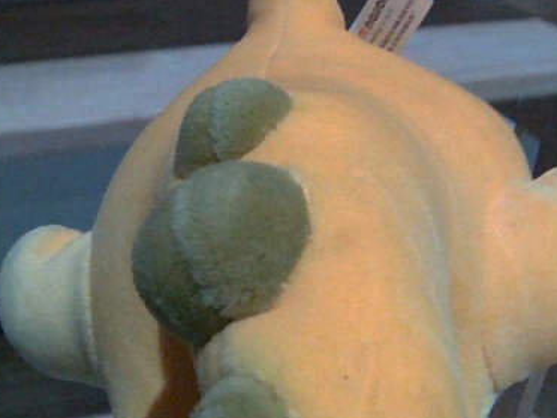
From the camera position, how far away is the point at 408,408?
0.063 meters

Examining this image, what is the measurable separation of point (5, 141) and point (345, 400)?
1.078 ft

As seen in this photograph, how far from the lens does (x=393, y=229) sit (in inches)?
3.05

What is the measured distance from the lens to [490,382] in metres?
0.134

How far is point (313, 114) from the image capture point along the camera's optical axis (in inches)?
3.46

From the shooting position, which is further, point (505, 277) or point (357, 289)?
point (505, 277)

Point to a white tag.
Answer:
(394, 8)

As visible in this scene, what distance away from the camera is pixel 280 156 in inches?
3.20

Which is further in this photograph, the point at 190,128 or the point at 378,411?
the point at 190,128

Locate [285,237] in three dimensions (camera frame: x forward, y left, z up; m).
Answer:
(0.070, -0.001, -0.003)

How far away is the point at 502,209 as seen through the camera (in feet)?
0.448

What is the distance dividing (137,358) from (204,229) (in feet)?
0.213

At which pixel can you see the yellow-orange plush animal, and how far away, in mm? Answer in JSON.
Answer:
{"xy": [385, 274], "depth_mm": 73}

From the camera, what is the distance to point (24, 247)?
17.2 cm

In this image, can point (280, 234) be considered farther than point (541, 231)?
No

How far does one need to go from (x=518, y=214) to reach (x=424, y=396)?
8.3 cm

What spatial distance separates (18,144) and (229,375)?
0.317 m

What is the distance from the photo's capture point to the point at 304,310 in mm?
69

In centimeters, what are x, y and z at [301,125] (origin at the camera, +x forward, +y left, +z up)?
(8.6, -0.3, 1.2)
